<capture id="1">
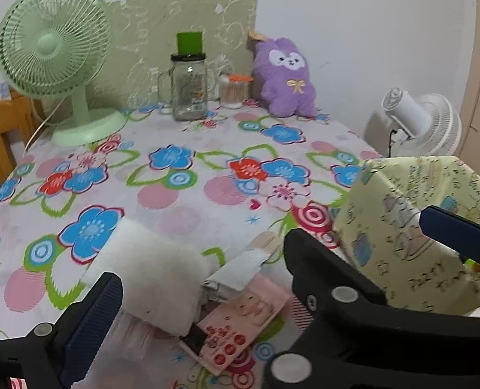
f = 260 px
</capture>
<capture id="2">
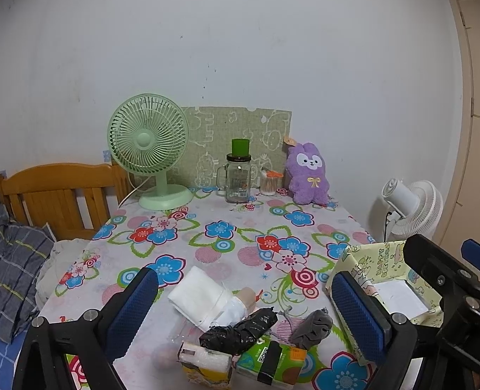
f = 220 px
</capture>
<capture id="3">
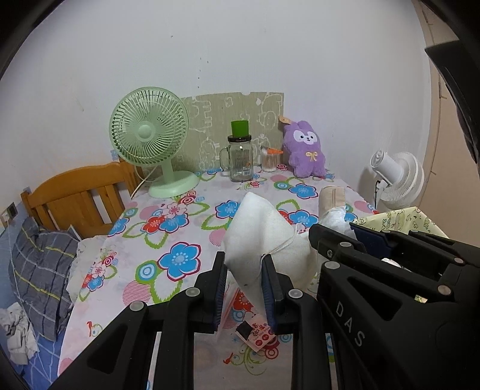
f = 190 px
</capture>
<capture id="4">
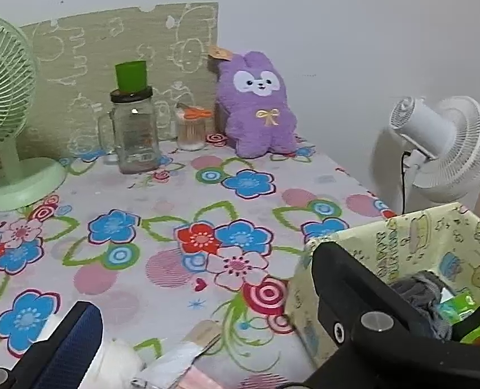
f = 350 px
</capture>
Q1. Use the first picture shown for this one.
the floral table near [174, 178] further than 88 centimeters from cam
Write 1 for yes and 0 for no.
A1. 0

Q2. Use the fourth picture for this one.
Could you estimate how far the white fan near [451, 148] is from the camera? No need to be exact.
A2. About 72 centimeters

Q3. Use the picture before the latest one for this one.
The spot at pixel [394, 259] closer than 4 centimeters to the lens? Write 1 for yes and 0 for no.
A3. 0

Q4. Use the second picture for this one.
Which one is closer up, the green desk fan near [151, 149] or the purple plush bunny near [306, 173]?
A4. The green desk fan

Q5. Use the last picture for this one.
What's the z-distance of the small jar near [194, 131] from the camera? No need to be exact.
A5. About 65 centimeters

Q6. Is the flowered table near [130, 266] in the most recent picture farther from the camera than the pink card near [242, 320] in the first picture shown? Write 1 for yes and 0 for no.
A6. 1

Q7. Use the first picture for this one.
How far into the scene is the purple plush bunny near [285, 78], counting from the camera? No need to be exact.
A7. About 55 centimeters

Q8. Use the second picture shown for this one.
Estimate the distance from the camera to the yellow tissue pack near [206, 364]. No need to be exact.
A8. About 15 centimeters

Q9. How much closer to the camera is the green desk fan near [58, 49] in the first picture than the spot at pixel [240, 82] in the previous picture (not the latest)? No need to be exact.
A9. 24 centimeters

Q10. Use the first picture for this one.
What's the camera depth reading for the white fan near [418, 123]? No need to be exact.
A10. About 66 centimeters

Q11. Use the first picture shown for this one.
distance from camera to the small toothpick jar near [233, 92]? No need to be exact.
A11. About 59 centimeters

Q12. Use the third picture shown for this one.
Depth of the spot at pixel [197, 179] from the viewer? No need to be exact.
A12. About 60 centimeters

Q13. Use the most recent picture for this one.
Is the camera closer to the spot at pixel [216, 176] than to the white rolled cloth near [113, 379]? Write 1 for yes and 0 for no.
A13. 0

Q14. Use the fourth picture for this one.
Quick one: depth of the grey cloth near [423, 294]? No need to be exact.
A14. About 28 centimeters

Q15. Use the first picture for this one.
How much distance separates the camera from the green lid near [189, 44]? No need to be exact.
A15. About 45 centimeters

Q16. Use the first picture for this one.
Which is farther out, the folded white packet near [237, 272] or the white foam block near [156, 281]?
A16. The folded white packet

